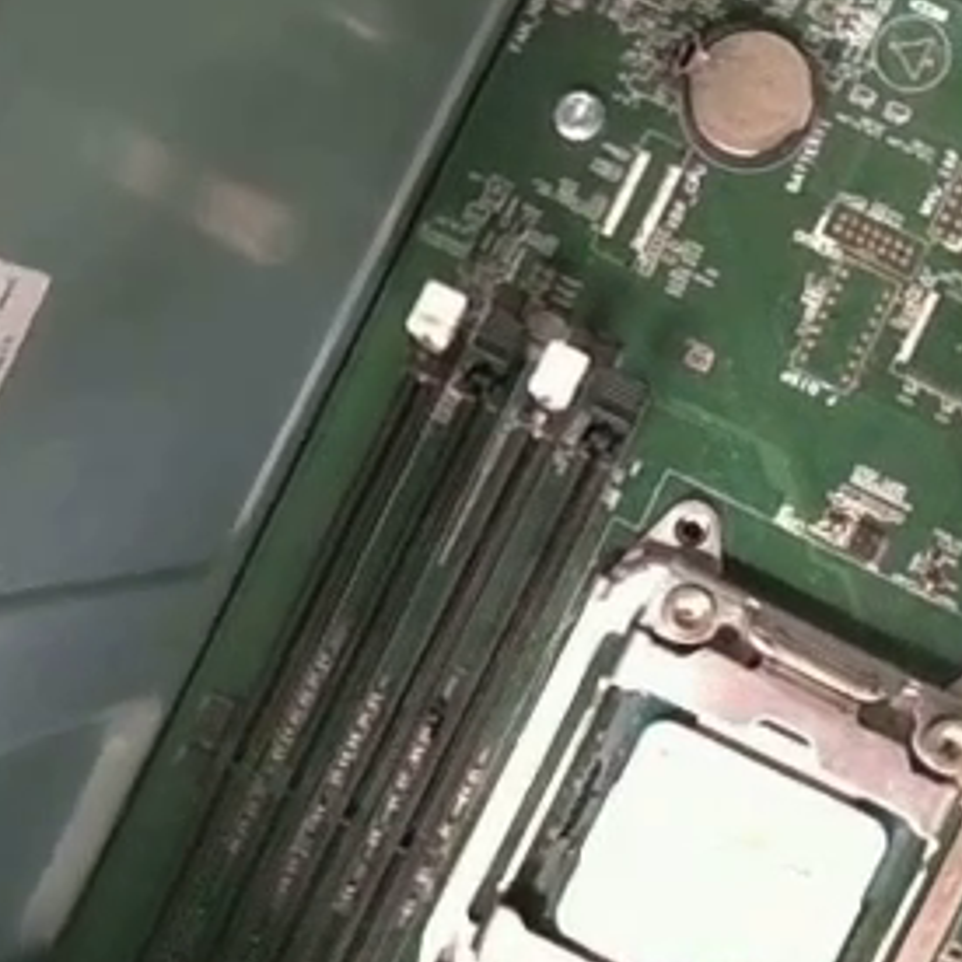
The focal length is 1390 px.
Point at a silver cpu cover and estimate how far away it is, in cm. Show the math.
Position in the image: (732, 795)
Endpoints: (507, 759), (939, 958)
Size in pixels = √((939 − 507)² + (958 − 759)²) = 476 px
Real size ≈ 7.7 cm
Depth = focal length × real size ÷ size in pixels = 1390 × 7.7 ÷ 476 = 22.5 cm
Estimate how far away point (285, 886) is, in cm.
22.7
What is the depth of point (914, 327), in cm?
22.6
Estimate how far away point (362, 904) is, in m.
0.224
